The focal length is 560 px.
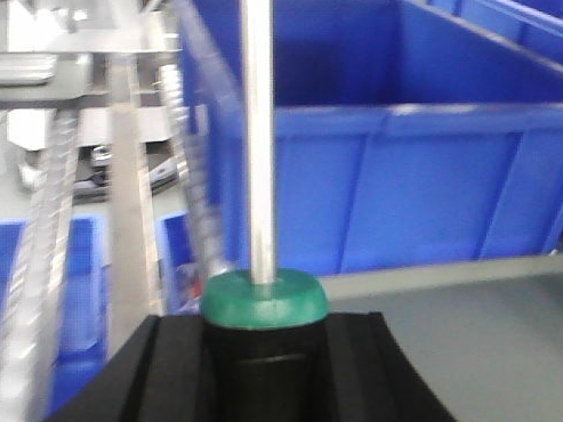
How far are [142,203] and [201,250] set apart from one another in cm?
8.2

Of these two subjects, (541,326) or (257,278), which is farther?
(541,326)

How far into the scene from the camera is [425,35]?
2.610ft

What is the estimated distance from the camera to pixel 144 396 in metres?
0.090

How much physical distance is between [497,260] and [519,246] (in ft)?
0.107

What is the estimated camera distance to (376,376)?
9.6cm

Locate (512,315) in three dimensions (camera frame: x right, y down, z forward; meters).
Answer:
(0.199, 0.090, 0.495)

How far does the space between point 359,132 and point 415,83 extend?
1.380 ft

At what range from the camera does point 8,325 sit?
452 mm

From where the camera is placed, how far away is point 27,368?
41.0 cm

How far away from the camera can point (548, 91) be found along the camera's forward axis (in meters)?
0.575

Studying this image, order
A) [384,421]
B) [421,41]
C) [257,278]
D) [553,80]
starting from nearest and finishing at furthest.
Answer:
[384,421] < [257,278] < [553,80] < [421,41]

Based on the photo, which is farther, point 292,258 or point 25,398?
point 292,258

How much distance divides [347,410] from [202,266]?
48.2cm

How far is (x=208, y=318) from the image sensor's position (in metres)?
0.112

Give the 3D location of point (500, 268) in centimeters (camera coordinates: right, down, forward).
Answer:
(20.8, 5.5, 54.4)

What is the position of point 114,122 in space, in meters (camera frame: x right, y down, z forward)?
(-0.233, -0.124, 0.781)

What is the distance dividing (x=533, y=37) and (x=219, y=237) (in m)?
0.566

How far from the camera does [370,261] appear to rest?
1.717 feet

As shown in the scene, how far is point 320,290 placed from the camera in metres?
0.116

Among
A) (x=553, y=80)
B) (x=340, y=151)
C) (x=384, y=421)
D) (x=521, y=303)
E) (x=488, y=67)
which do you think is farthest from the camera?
(x=488, y=67)

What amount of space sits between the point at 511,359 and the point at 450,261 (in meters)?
0.122

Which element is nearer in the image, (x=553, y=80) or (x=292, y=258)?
(x=292, y=258)
